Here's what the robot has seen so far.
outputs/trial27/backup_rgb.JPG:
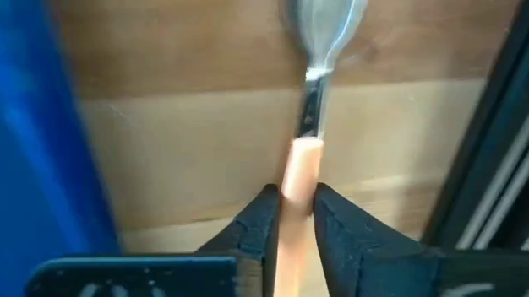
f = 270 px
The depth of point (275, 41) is 81 mm.
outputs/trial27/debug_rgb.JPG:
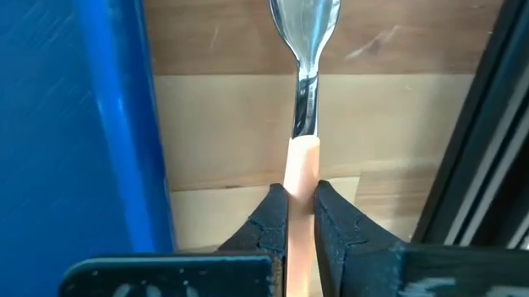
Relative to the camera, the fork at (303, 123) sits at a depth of 95 mm.
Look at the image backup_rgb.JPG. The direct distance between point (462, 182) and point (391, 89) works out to 68 mm.
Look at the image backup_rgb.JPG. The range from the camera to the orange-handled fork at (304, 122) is 95 mm.
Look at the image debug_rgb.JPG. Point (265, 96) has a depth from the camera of 111 mm.
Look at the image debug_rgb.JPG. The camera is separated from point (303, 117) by 95 mm.
